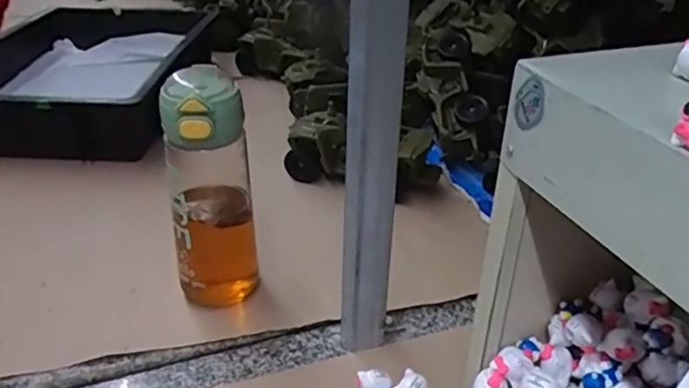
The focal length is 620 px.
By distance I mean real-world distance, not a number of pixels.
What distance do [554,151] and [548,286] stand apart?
12.9 centimetres

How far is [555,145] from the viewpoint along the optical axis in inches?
12.69

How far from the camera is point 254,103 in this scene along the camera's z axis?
3.787 ft

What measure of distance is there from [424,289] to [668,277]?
35.9cm

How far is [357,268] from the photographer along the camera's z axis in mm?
500

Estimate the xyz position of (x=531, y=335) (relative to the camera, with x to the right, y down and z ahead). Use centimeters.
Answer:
(13.1, 9.9, 43.2)

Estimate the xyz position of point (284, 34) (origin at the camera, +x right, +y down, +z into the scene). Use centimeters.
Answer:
(-11.6, -31.1, 120.6)

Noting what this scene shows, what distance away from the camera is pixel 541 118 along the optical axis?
13.12 inches

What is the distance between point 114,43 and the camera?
1.195m

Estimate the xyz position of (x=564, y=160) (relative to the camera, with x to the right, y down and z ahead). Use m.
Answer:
(0.113, -0.017, 0.318)

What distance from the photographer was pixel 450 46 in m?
0.870

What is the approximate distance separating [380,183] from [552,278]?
5.53 inches

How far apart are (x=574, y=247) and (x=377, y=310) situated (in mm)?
183

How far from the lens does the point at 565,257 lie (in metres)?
0.409

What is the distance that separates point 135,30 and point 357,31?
2.775 ft

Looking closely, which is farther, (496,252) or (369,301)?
(369,301)

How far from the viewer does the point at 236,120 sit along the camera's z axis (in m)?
0.510

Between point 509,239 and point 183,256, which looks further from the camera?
point 183,256

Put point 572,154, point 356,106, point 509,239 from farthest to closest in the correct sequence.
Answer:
point 356,106, point 509,239, point 572,154

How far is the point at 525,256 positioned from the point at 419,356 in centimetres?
18.8

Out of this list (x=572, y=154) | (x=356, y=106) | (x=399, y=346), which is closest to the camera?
(x=572, y=154)

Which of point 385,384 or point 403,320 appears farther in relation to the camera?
point 403,320

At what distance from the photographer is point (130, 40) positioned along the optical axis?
45.22 inches
